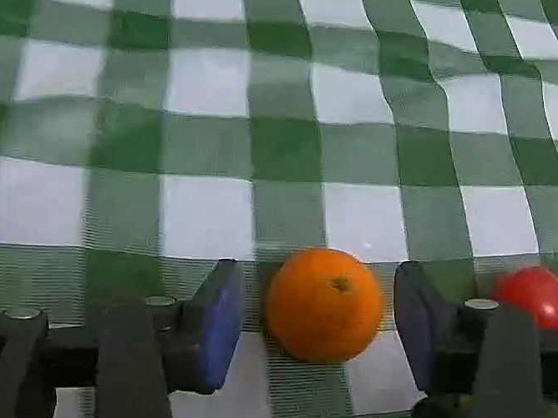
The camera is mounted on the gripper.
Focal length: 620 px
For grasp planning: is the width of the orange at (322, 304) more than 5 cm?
no
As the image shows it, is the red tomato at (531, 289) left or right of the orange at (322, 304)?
right
